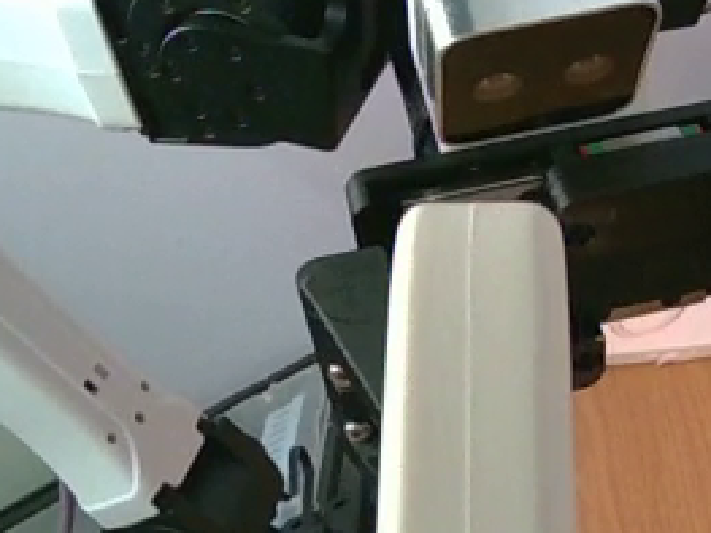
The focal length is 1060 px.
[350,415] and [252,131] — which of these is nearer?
[350,415]

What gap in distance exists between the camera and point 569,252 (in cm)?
24.4

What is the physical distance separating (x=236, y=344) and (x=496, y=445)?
2.801ft

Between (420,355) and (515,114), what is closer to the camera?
(420,355)

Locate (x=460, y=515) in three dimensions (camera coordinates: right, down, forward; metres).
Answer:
(0.006, 0.015, 0.064)

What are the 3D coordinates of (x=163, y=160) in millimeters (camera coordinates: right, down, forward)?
(-142, -78, 821)

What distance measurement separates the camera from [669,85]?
0.752 metres

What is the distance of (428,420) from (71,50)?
29.4cm

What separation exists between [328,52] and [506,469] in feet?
0.832

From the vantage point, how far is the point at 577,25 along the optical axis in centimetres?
18.9

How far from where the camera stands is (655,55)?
0.740 metres

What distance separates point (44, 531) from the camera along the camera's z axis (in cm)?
98.6

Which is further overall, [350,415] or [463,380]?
[350,415]

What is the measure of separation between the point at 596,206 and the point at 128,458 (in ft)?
1.151

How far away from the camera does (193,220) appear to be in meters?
0.847

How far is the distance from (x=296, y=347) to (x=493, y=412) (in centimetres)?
84.0

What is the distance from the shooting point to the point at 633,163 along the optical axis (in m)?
0.237

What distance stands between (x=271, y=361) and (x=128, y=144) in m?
0.221

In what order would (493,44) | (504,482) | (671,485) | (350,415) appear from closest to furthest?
(504,482)
(493,44)
(350,415)
(671,485)

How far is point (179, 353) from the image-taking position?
920 mm

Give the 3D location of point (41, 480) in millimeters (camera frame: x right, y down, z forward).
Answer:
(-320, 221, 1112)

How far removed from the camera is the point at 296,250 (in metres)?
0.851

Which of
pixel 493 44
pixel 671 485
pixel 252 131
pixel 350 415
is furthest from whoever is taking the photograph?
pixel 671 485
